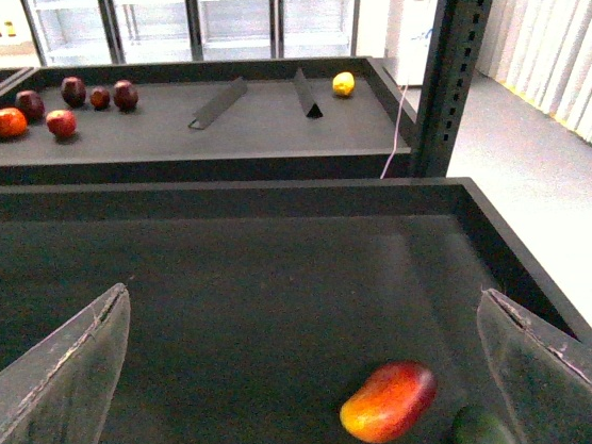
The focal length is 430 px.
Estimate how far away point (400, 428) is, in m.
0.437
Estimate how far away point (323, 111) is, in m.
1.270
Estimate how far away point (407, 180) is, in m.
0.806
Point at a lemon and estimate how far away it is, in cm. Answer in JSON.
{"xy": [343, 82], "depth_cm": 135.1}
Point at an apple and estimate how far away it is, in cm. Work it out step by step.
Location: (61, 121)
Opposite edges: (61, 110), (61, 137)
Apparent size = 137 - 110 = 27 px
Real size ≈ 7.4 cm
Distance = focal length × real size / apparent size = 430 × 7.4 / 27 = 117.9 cm
